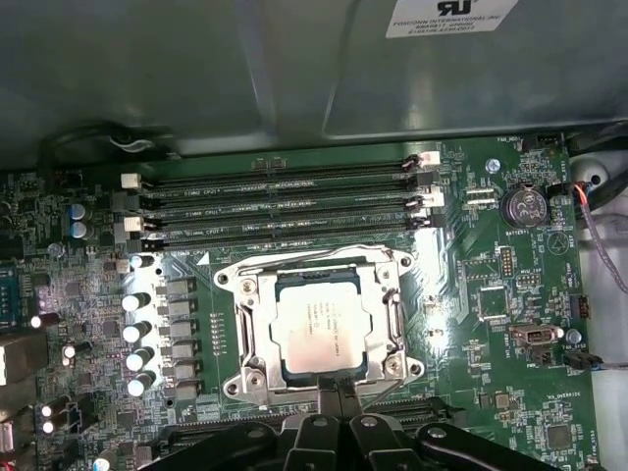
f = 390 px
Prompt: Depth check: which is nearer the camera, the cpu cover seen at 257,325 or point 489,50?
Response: point 489,50

